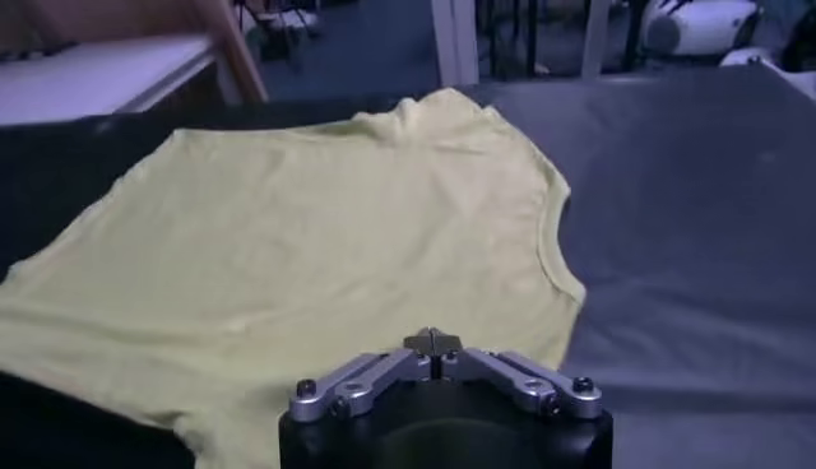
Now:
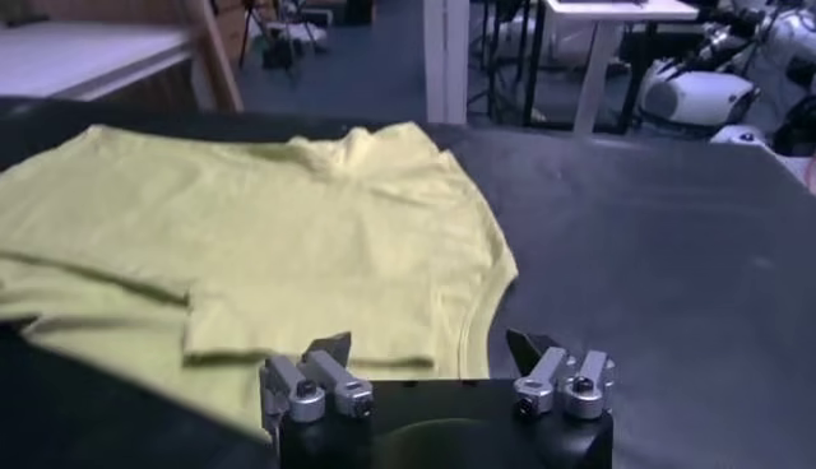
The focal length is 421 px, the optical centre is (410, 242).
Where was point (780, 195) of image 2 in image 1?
[783, 102]
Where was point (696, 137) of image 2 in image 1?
[704, 64]
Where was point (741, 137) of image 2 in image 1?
[748, 60]
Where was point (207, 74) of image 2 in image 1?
[231, 73]
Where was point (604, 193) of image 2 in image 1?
[629, 122]
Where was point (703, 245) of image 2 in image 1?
[718, 151]
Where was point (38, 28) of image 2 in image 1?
[73, 54]
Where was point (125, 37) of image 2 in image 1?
[155, 49]
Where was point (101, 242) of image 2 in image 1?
[228, 217]
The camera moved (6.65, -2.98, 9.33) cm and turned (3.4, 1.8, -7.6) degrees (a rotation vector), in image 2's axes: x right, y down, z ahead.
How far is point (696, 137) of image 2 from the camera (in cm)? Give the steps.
Same point in image 1: (704, 64)
Lens distortion: small
With the camera's turn undone = (704, 64) rotated by (-3.4, -1.8, 7.6) degrees = (698, 134)
Shift in y = 134 - 137 = -3 px, too small to triangulate
Depth by eye: about 231.0 cm
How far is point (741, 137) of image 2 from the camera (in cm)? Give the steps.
Same point in image 1: (748, 60)
Lens distortion: small
With the camera's turn undone = (748, 60) rotated by (-3.4, -1.8, 7.6) degrees = (739, 136)
Shift in x = 739 - 741 = -2 px, too small to triangulate
Depth by eye: about 165.3 cm
